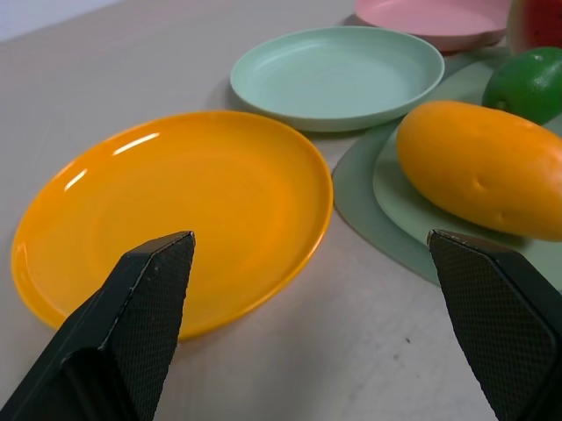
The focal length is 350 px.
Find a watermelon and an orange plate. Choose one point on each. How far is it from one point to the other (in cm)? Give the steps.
Watermelon: pixel (536, 19), depth ~ 26.2 cm
Orange plate: pixel (239, 179), depth ~ 24.5 cm
Offset in the image plane ~ 25.8 cm
Depth offset = 26.2 - 24.5 = 1.7 cm
Distance = sqrt(offset in the image plane**2 + depth offset**2) = sqrt(25.8**2 + 1.7**2) = 25.9 cm
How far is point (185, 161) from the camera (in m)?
0.265
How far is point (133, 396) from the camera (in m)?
0.064
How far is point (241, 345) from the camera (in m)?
0.171
